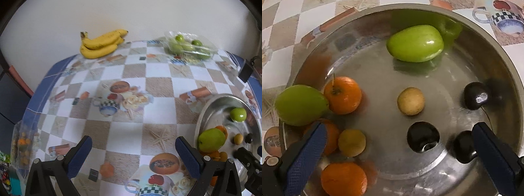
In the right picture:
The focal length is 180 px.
Input: Find the depth of the small yellow fruit at [352, 143]. I need it in millimetres. Format: JSON
Output: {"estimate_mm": 146}
Input: open gripper how much for the small tan round fruit at [411, 101]? I need it in millimetres. Format: JSON
Output: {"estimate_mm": 24}
